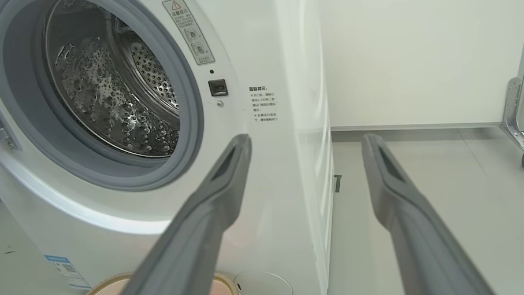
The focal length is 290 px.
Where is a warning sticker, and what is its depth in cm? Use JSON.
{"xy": [263, 100], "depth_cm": 30.5}
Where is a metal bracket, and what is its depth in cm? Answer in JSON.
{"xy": [510, 126], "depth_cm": 83.1}
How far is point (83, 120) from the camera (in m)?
0.449
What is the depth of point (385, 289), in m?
0.512
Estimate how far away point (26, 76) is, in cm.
38.2
